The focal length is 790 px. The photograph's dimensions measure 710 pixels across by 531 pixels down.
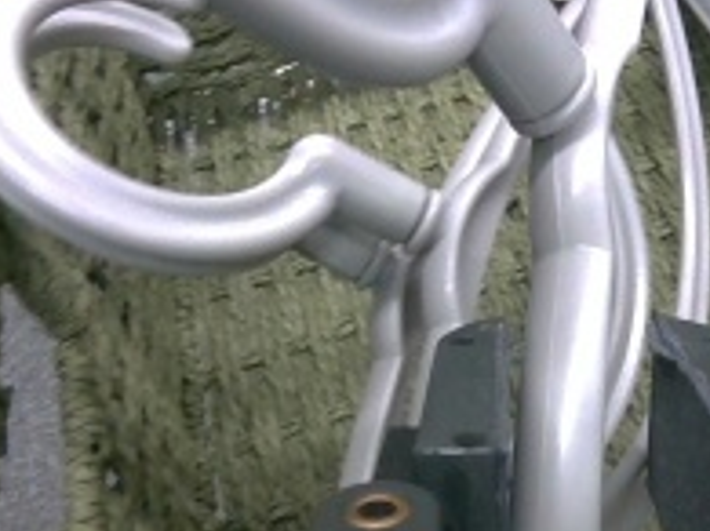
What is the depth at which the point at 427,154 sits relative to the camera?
267 millimetres

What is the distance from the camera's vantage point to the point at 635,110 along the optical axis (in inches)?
10.18

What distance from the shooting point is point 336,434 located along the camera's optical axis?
8.53 inches

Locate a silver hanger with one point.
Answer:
(558, 496)

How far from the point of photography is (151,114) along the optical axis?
283 mm

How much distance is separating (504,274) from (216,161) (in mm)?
107

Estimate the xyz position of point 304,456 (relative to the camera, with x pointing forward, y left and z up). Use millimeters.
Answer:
(215, 13, -51)

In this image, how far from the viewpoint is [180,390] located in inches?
8.77

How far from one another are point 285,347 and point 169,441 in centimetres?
5.0

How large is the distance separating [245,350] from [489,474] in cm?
17.0

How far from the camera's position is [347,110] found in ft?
0.94

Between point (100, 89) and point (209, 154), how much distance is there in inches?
2.18

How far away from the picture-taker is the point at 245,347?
24.0 cm

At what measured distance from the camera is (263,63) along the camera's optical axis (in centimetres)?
28.2

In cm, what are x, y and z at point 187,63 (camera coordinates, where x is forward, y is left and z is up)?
(27.7, 5.2, 6.4)
